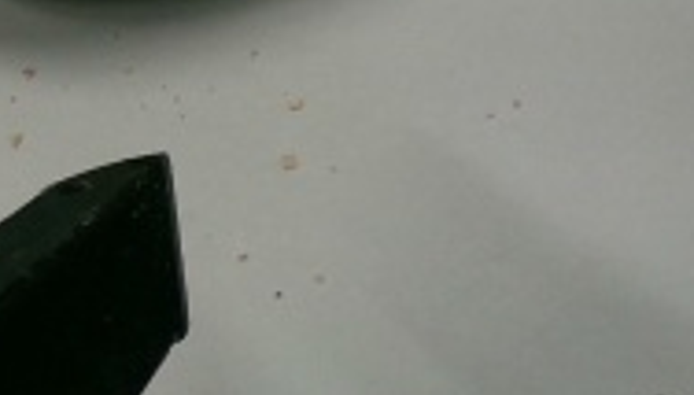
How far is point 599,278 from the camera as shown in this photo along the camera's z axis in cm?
12.4

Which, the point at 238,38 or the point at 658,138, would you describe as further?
the point at 238,38

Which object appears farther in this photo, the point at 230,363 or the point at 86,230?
the point at 230,363

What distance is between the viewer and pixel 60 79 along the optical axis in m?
0.19

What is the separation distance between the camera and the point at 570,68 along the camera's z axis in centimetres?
14.4

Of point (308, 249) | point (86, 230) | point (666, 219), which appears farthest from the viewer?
point (308, 249)

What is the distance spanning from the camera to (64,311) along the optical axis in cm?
7.6

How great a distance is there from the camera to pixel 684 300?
0.12 metres

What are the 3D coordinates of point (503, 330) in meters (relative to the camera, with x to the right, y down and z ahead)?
(0.025, 0.021, 0.127)

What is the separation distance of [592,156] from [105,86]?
0.11 meters

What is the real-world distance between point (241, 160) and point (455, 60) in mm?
46

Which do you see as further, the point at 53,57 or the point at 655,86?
the point at 53,57

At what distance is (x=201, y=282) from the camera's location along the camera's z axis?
0.499ft

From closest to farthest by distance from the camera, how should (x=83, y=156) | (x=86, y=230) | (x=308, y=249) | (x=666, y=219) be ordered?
(x=86, y=230)
(x=666, y=219)
(x=308, y=249)
(x=83, y=156)

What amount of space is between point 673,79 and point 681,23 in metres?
0.01

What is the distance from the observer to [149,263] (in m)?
0.09

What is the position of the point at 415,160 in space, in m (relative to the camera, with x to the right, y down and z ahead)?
(0.013, -0.007, 0.147)

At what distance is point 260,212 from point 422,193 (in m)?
0.03

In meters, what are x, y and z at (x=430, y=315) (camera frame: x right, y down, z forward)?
(0.014, 0.019, 0.132)

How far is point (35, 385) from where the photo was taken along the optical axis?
0.07 meters

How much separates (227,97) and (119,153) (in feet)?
0.08

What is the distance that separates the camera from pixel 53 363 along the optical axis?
0.07m

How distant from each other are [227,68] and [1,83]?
0.186 feet
